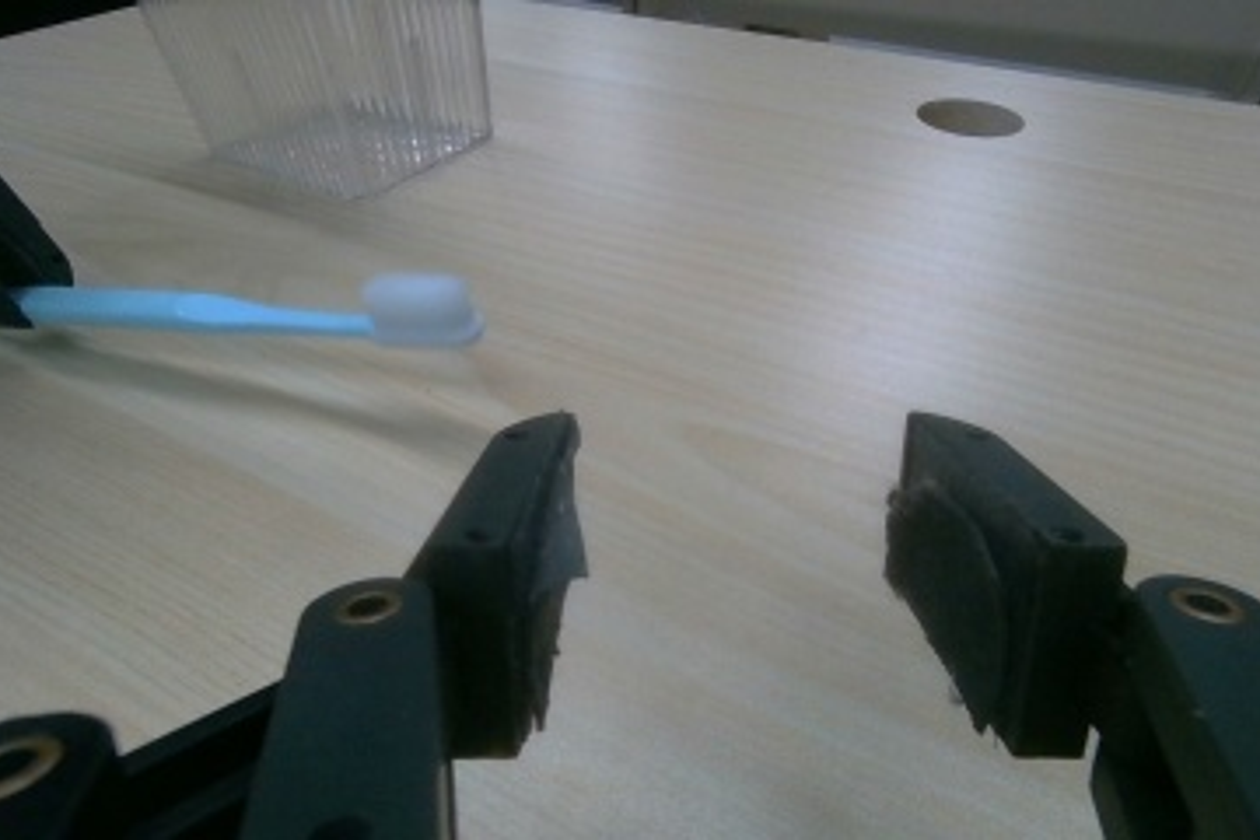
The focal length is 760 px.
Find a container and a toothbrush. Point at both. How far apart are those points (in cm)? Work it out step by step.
Container: pixel (320, 82), depth ≈ 26.3 cm
Toothbrush: pixel (257, 316), depth ≈ 20.6 cm
Offset in the image plane ≈ 9.0 cm
Depth offset = 26.3 − 20.6 = 5.7 cm
Total distance = √(offset in the image plane² + depth offset²) = √(9.0² + 5.7²) = 10.7 cm
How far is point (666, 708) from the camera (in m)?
0.147
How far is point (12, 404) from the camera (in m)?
0.210
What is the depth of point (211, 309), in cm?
20.5
